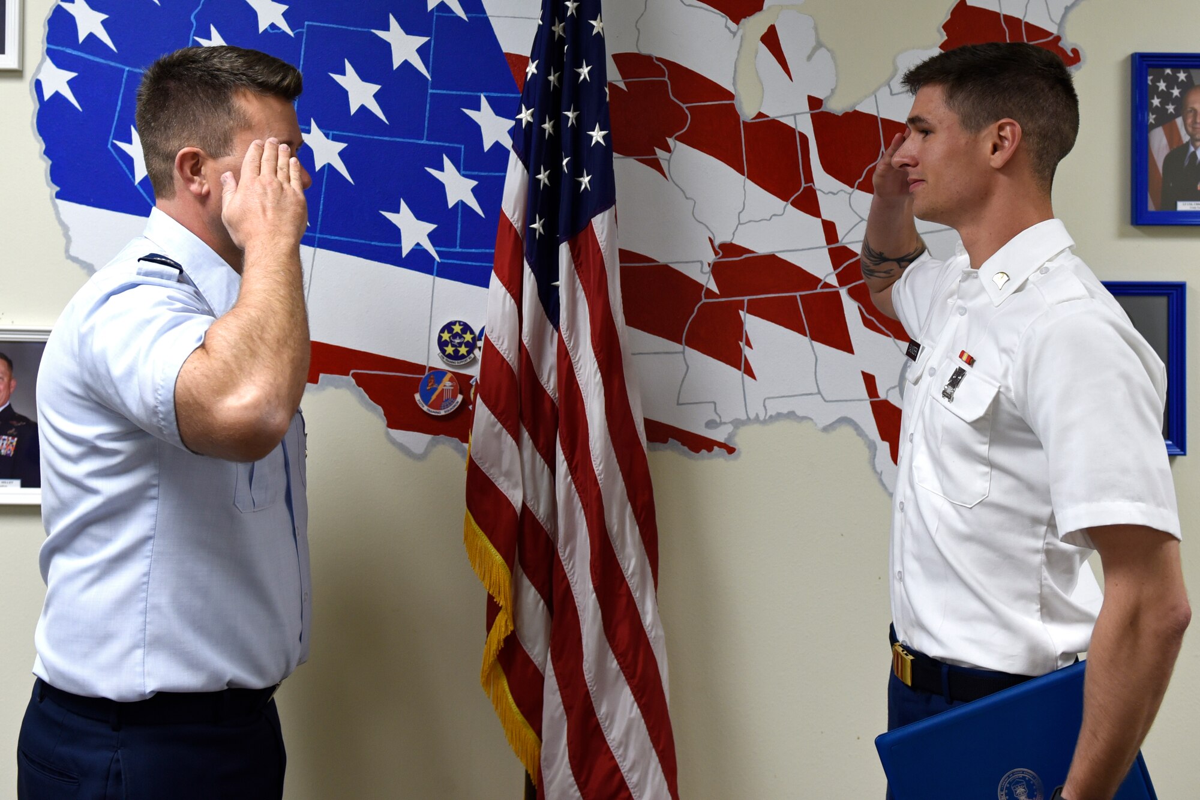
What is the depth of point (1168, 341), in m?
1.855
